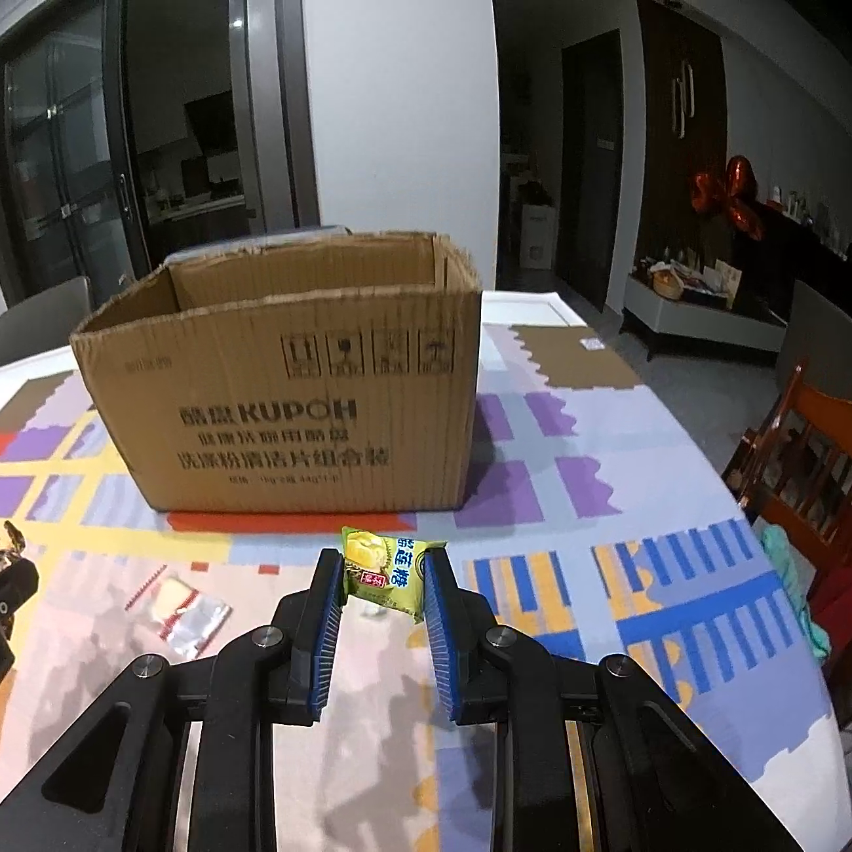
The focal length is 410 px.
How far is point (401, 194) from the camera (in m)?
1.08
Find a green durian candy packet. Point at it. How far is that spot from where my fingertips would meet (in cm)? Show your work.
Where the fingertips would meet: at (385, 563), depth ≈ 12.9 cm
Green durian candy packet: at (385, 574), depth ≈ 11.1 cm
Ahead = object depth - fingertip depth = 11.1 - 12.9 = -1.8 cm
Right of the fingertips ≈ 0.0 cm
Down from the fingertips ≈ -0.2 cm
Distance = √(ahead² + right² + down²) = √((-1.8)² + 0.0² + (-0.2)²) = 1.8 cm
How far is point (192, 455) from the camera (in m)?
0.23
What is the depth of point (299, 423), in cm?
21.0
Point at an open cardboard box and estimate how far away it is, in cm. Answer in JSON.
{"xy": [285, 407], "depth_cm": 20.2}
